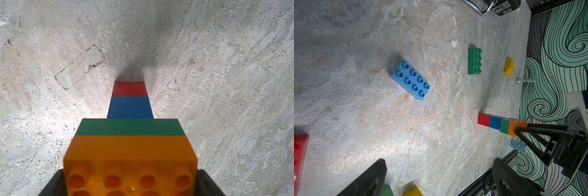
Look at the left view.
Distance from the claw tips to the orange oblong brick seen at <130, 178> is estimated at 0.8 cm.
